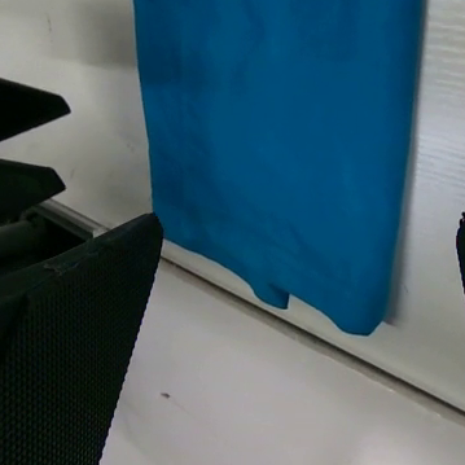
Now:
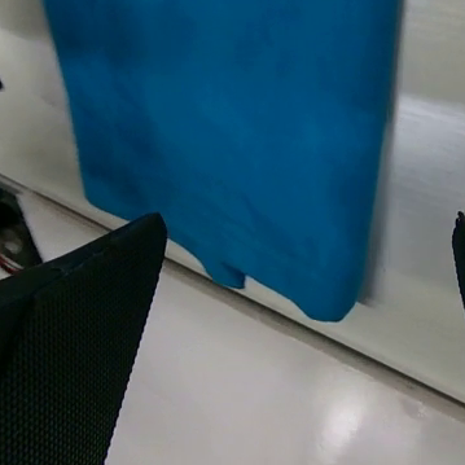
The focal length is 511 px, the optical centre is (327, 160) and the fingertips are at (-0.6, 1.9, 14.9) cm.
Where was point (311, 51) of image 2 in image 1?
[348, 103]
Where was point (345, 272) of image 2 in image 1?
[373, 289]
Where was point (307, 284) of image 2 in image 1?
[341, 300]
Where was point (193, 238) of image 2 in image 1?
[245, 264]
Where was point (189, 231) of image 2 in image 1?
[241, 256]
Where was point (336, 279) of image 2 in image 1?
[365, 295]
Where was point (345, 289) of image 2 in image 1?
[373, 304]
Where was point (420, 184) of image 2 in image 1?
[440, 214]
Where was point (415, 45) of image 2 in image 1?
[430, 102]
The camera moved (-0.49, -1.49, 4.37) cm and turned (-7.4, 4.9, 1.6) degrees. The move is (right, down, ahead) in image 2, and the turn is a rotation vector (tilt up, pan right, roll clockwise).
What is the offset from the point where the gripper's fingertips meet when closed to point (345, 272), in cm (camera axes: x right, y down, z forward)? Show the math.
In image 1: (373, 289)
Lens distortion: small
With the camera's turn undone = (373, 289) rotated by (7.4, -4.9, -1.6) degrees = (331, 220)
Shift in y = 220 − 272 = -52 px
Pixels from centre = 220 − 160 = 60 px
Depth = (focal length × move down − pixels from centre × move ahead) ÷ shift = (511 × (-1.49) − 60 × 4.37) ÷ (-52) = (-761.39 − 262.2) ÷ (-52) = -1023.59 ÷ (-52) = 19.7 cm
Right of the camera = (x − centre x) × depth ÷ focal length = (345 − 327) × 19.7 ÷ 511 = 0.7 cm
Down from the camera = (y − centre y) × depth ÷ focal length = (272 − 160) × 19.7 ÷ 511 = 4.3 cm
From the fingertips = (right, down, depth) − fingertips = (0.7, 4.3, 19.7) − (-0.6, 1.9, 14.9) = (1.3, 2.4, 4.8) cm
Would the fingertips close on that exact spot? no
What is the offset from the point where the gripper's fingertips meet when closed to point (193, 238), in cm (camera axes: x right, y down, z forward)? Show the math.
In image 1: (245, 264)
Lens distortion: small
With the camera's turn undone = (245, 264) rotated by (7.4, -4.9, -1.6) degrees = (203, 201)
Shift in y = 201 − 238 = -37 px
Pixels from centre = 201 − 160 = 41 px
Depth = (focal length × move down − pixels from centre × move ahead) ÷ shift = (511 × (-1.49) − 41 × 4.37) ÷ (-37) = (-761.39 − 179.17) ÷ (-37) = -940.56 ÷ (-37) = 25.4 cm
Right of the camera = (x − centre x) × depth ÷ focal length = (193 − 327) × 25.4 ÷ 511 = -6.7 cm
Down from the camera = (y − centre y) × depth ÷ focal length = (238 − 160) × 25.4 ÷ 511 = 3.9 cm
From the fingertips = (right, down, depth) − fingertips = (-6.7, 3.9, 25.4) − (-0.6, 1.9, 14.9) = (-6.1, 2.0, 10.5) cm
Would the fingertips close on that exact spot? no
